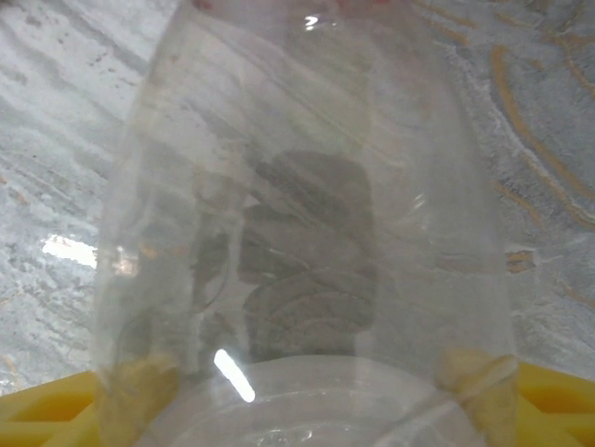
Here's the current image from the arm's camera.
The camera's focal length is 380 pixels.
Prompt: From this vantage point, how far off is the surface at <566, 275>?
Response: 3.7 inches

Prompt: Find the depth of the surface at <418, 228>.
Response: 3.5 inches

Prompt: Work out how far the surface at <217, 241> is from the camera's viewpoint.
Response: 3.6 inches

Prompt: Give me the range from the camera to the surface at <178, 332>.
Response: 3.8 inches

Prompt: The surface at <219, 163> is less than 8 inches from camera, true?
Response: yep

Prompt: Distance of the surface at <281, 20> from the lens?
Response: 3.1 inches

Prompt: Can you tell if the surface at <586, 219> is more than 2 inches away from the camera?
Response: yep

